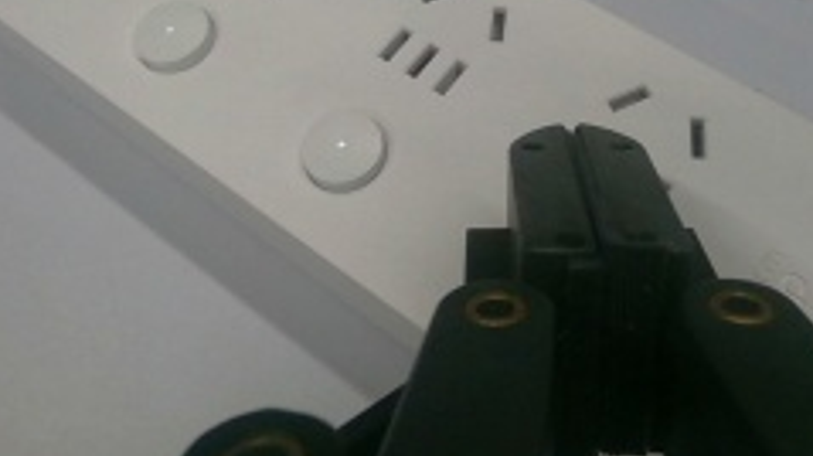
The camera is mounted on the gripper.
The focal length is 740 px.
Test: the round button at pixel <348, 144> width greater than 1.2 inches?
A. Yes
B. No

B

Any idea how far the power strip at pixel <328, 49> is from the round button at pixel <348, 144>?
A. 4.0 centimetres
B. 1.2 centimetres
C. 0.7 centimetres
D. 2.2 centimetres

D

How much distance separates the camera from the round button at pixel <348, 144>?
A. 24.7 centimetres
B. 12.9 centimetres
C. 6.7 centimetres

B

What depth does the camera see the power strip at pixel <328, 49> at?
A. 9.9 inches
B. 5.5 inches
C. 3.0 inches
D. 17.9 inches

B

